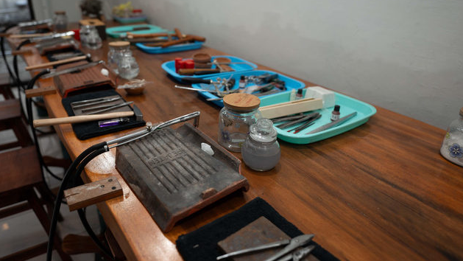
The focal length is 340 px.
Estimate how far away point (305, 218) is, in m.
0.60
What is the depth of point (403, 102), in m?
1.05
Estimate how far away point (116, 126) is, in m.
0.85
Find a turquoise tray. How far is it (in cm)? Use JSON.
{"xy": [325, 118], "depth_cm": 93.8}
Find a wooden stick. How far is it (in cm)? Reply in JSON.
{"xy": [80, 119], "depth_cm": 83.8}
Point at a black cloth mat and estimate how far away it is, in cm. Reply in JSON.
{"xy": [93, 125], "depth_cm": 85.0}
